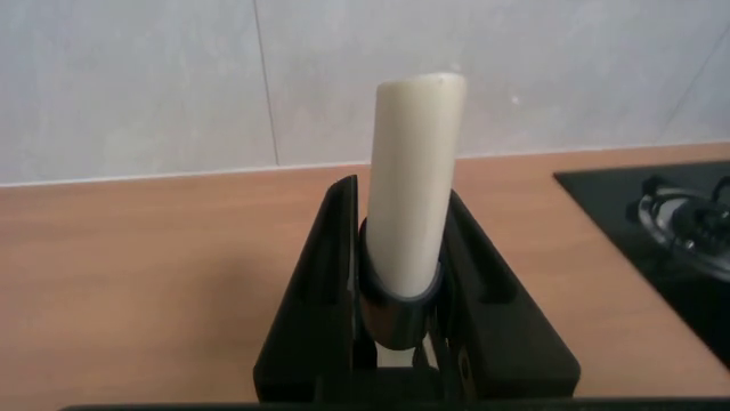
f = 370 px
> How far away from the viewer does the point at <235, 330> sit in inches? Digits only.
15.4
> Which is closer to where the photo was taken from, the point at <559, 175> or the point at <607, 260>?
point at <607, 260>
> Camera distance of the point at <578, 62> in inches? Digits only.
22.9
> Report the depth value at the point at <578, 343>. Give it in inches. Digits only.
16.2
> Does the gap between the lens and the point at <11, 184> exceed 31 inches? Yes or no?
no
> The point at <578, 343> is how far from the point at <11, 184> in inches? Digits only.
32.2
